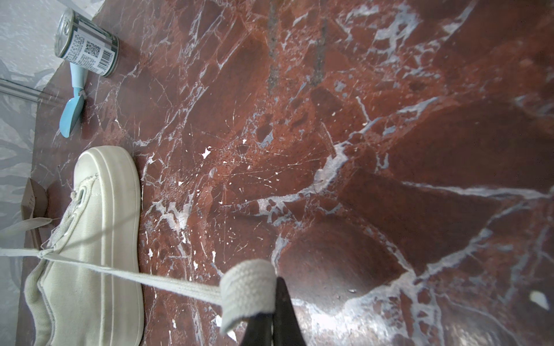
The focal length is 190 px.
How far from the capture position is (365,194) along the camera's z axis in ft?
0.44

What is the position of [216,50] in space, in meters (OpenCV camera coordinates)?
(-0.060, -0.131, 0.221)

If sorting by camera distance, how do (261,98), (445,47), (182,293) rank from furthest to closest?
(182,293), (261,98), (445,47)

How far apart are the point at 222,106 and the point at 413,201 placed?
7.29 inches

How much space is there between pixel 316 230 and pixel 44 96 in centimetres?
87.8

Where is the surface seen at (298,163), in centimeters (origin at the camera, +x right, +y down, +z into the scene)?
(2.3, -0.9, 15.9)

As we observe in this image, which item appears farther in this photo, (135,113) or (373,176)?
(135,113)

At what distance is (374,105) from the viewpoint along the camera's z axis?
0.445 ft

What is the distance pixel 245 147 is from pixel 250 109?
0.04 m

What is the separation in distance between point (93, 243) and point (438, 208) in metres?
0.32

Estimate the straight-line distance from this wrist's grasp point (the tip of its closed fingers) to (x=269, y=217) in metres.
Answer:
0.07

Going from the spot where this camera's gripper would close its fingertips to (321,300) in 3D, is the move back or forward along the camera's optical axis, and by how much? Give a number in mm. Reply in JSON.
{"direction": "forward", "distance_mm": 45}

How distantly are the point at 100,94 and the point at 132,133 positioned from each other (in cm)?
16.2

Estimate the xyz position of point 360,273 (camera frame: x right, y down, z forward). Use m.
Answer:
(0.060, 0.062, 0.129)

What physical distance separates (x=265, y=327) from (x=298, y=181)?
10.5 cm

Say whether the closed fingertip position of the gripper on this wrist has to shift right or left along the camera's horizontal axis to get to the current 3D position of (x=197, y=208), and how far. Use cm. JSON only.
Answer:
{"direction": "left", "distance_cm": 7.7}

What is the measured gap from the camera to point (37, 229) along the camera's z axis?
436 millimetres

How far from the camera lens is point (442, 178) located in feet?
0.37

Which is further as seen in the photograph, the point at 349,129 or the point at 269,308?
the point at 349,129

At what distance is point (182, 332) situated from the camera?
20.5 centimetres

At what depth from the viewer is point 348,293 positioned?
0.13 metres

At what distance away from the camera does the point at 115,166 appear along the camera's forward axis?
25.3cm

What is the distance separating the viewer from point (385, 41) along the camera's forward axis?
13.6 centimetres

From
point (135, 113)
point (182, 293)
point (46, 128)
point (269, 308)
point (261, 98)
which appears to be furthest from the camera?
point (46, 128)

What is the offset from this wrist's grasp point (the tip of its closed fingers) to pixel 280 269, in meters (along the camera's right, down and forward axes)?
(0.009, 0.021, 0.063)

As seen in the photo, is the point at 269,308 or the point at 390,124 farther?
the point at 390,124

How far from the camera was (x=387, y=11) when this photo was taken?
5.41 inches
